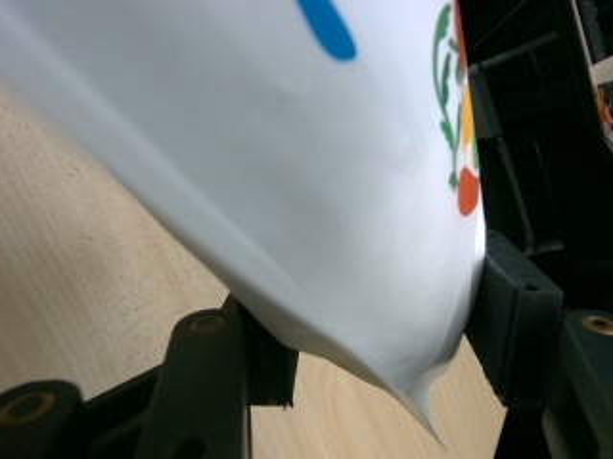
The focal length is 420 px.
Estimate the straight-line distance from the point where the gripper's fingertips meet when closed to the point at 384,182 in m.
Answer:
0.05

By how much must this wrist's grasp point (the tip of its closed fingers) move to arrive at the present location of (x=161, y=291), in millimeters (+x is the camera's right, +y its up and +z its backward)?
(-81, -20, -73)

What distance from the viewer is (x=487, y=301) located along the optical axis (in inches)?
3.19

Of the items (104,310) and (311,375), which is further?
(311,375)

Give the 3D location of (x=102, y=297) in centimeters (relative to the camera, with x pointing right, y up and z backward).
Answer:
(-7.8, -2.6, -16.7)

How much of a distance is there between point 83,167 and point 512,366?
0.17 m

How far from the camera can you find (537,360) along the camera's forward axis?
0.07m

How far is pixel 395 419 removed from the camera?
0.29 metres

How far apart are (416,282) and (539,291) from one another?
0.02m

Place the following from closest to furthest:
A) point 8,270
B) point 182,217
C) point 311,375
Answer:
point 182,217 → point 8,270 → point 311,375

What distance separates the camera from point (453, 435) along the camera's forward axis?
0.35 metres

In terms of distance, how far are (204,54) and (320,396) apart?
0.741ft

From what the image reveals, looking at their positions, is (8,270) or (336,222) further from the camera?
(8,270)

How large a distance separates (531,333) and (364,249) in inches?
1.38

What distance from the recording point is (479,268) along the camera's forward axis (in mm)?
83

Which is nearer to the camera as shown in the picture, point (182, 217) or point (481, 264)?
point (182, 217)

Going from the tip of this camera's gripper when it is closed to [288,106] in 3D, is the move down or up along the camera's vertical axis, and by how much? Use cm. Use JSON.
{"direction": "up", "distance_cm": 2.2}

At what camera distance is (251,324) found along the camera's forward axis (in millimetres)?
77

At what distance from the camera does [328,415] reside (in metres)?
0.24

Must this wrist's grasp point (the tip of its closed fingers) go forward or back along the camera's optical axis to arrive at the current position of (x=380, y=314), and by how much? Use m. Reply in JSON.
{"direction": "back", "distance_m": 0.039}

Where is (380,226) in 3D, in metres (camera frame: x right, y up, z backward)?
(0.012, 0.000, -0.066)

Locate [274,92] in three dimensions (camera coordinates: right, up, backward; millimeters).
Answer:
(-4, 17, -53)

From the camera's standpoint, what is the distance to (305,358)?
238mm

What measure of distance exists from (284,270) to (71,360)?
12.8 cm

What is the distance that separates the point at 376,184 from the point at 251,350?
3.7cm

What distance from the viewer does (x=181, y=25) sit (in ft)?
0.16

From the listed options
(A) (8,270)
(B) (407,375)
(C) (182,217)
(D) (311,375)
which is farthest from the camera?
(D) (311,375)
